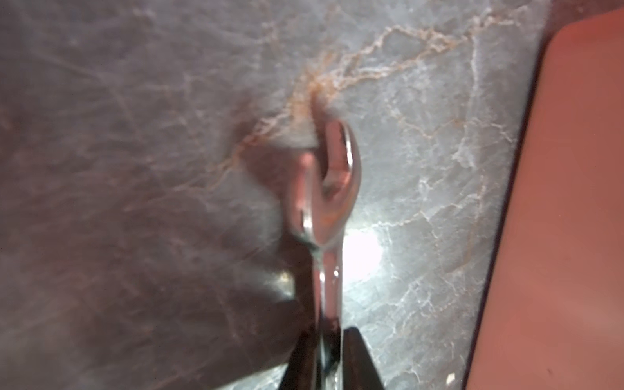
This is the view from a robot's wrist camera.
Q1. Give me the depth of the salmon-pink storage box at (x=607, y=203). [millimeters] Roughly is fine. Digits only.
A1. 73

Q2. depth from camera for the spot at pixel (x=199, y=380)
[millimeters] Roughly is fine. Digits only.
A2. 86

Q3. In this image, which is closer: the spot at pixel (x=487, y=376) or the spot at pixel (x=579, y=201)?
A3. spot at pixel (x=579, y=201)

Q4. In this picture, how far from the camera is the spot at pixel (x=527, y=56) (millimeters)? Roughly is fine. Digits only.
A4. 97

Q5. Find the distance between the spot at pixel (x=516, y=314) and the camera. [millimeters] Roughly is fine. Digits only.
A5. 107

Q6. what depth is the spot at pixel (x=528, y=242) at
[millimeters] Roughly is fine. Digits only.
A6. 99

